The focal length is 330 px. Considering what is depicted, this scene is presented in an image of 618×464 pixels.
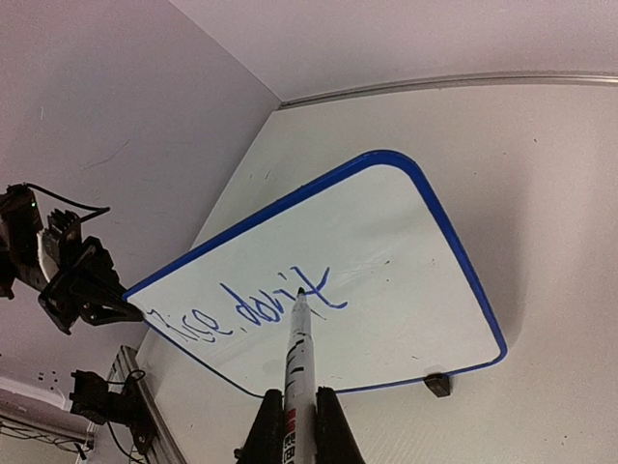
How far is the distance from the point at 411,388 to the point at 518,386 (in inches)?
4.03

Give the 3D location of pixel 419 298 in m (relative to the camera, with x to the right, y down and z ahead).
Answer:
(0.072, 0.040, 0.193)

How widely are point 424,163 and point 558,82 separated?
0.223m

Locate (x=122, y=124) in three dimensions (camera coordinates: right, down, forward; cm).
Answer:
(-38.9, -23.5, 62.3)

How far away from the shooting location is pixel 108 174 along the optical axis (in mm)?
626

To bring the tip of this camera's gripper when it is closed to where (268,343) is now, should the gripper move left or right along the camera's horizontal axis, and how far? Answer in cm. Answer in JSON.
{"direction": "left", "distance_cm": 3.0}

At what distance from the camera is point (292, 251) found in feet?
0.631

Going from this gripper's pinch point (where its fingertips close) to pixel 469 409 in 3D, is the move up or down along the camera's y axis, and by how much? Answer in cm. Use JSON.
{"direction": "down", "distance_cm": 10.2}

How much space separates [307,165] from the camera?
0.587m

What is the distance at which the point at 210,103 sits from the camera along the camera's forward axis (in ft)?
2.404

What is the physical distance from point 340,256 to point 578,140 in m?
0.312

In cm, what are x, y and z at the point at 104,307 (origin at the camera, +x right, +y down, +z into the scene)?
(-21.3, 8.0, 31.1)

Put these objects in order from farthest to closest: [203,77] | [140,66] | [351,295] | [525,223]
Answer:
[203,77], [140,66], [525,223], [351,295]

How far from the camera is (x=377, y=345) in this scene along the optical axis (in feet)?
0.784

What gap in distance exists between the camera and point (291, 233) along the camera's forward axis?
183 millimetres

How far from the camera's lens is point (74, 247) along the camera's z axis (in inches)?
10.81

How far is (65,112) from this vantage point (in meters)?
0.543

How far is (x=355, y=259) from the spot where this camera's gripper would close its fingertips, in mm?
101

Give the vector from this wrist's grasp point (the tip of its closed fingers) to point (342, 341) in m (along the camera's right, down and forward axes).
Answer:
(0.029, 0.032, 0.152)

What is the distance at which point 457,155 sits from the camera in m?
0.375

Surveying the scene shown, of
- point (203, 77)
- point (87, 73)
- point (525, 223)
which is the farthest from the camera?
point (203, 77)

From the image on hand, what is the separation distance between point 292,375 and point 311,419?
2.0 cm

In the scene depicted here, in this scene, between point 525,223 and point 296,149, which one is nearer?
point 525,223

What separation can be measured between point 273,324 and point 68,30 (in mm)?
737

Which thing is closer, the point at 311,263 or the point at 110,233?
the point at 311,263

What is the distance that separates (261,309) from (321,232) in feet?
0.311

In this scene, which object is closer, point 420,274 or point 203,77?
point 420,274
